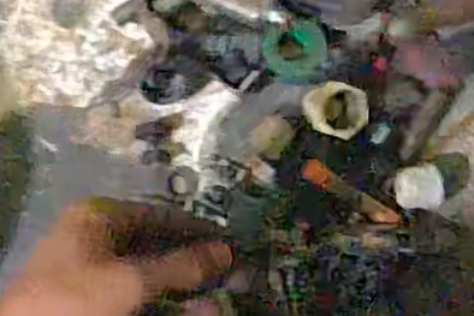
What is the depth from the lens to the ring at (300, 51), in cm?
50.7
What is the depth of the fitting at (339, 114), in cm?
48.3
